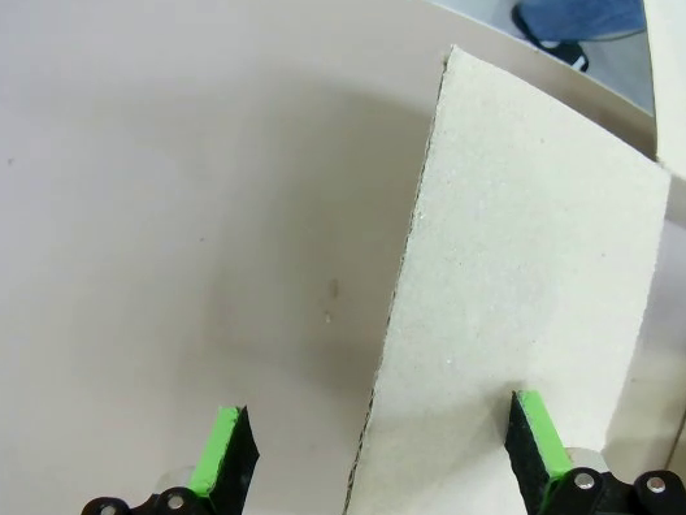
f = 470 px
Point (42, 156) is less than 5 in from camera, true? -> No
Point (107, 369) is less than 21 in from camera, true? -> Yes
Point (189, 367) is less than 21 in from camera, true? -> Yes
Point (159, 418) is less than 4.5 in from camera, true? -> No
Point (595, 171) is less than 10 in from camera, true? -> Yes
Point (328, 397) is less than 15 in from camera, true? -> Yes
